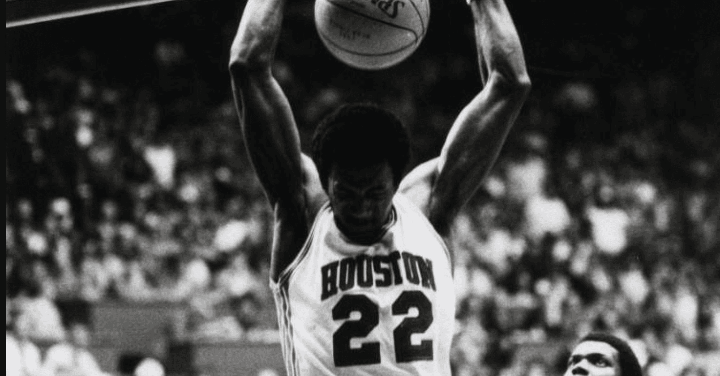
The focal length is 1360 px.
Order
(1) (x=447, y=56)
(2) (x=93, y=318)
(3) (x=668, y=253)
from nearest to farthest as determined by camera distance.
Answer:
(2) (x=93, y=318) → (3) (x=668, y=253) → (1) (x=447, y=56)

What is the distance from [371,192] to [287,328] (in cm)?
56

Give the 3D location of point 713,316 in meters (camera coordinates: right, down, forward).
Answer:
(3.94, 1.43, 15.11)

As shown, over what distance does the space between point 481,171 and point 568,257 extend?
1123 cm

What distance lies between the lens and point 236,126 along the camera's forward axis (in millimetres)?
16891

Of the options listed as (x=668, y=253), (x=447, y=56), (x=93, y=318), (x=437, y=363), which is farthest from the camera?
(x=447, y=56)

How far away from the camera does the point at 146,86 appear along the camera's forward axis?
1683cm

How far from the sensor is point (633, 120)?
738 inches

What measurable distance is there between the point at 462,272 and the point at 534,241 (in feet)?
4.86

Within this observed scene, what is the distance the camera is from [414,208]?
4.51 meters

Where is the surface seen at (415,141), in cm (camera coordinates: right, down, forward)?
(72, -61, 1756)

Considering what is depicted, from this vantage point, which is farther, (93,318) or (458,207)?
(93,318)

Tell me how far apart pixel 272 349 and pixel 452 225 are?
28.5 feet

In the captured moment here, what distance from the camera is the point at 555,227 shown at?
1602cm

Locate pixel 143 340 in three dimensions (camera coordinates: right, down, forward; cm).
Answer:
(-213, 151, 1341)

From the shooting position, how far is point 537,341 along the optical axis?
13.8m

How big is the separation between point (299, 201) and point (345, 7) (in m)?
0.71

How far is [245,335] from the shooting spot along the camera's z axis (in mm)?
13211

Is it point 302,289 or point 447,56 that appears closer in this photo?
point 302,289

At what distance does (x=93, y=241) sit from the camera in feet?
44.7

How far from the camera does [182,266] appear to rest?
45.4 ft

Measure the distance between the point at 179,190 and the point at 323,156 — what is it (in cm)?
1097

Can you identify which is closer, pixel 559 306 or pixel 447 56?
pixel 559 306
